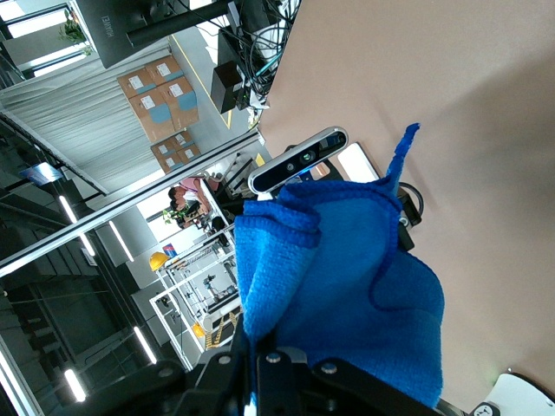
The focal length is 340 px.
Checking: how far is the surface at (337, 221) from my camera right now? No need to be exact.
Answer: 157 millimetres
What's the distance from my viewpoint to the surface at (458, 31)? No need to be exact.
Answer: 429 millimetres
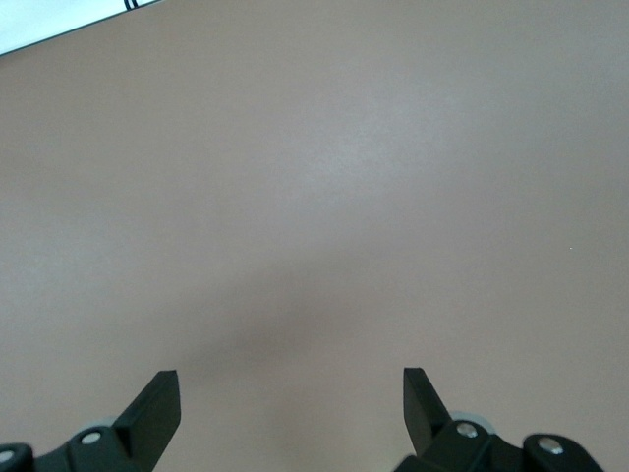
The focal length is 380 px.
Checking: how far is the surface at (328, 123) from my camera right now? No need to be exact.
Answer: 580 millimetres
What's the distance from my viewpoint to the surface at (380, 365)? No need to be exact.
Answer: 617 millimetres
